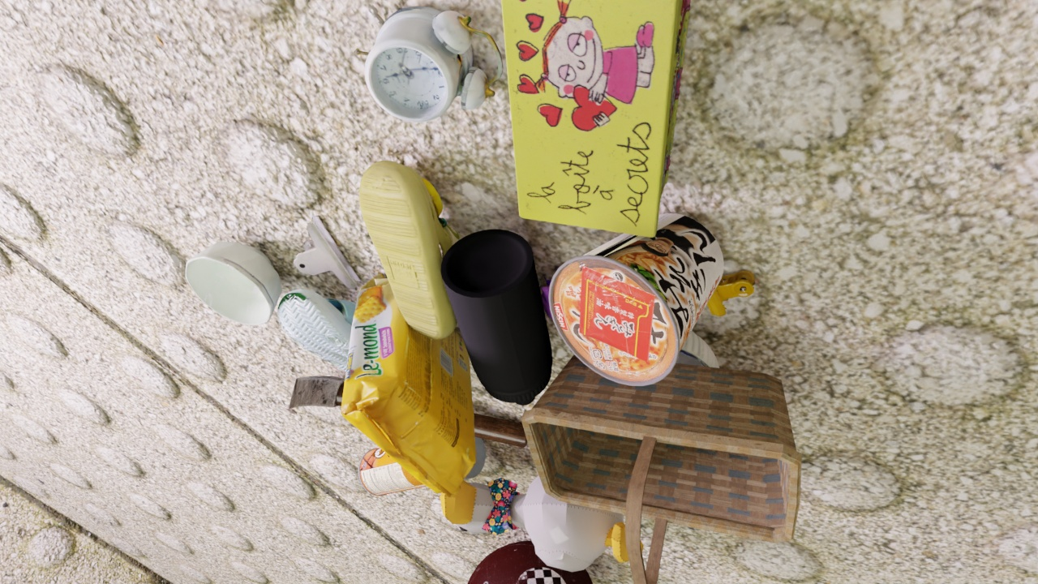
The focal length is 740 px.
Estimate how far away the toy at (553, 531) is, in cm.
100.7
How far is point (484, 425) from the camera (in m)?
0.94
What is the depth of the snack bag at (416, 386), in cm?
80.8
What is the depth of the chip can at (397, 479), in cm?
110.9
